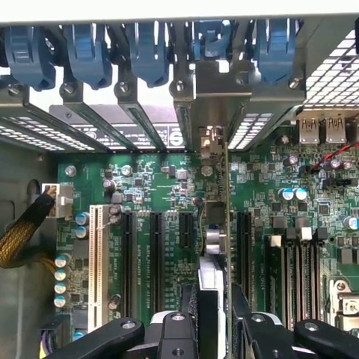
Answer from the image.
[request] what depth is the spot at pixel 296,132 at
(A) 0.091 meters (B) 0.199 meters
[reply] B
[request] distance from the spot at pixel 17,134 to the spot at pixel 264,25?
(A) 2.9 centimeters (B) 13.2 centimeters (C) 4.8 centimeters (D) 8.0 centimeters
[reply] B
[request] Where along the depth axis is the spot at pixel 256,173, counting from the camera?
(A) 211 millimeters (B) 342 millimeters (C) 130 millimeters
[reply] A
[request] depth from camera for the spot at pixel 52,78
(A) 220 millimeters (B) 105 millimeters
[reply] B
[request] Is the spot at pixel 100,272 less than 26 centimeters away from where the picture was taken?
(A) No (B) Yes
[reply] B
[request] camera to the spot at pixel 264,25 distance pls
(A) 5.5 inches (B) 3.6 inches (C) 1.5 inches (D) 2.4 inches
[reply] B
